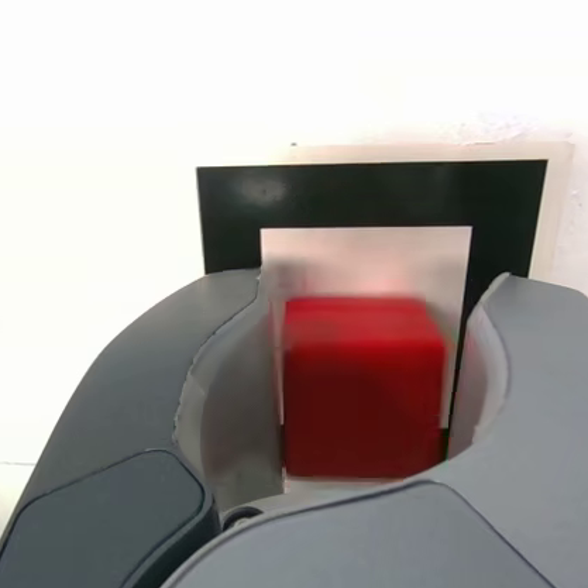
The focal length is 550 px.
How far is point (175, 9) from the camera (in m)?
0.14
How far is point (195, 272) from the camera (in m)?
0.17
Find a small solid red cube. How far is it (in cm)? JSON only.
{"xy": [363, 358], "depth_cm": 13.6}
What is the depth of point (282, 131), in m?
0.15
